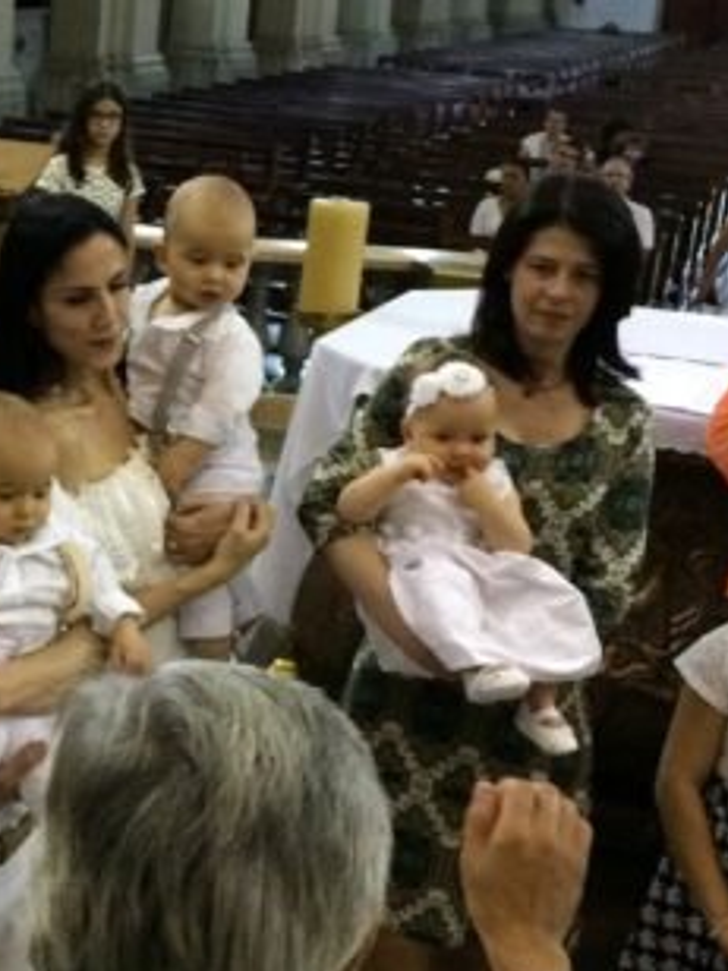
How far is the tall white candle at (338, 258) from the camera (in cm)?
505.9
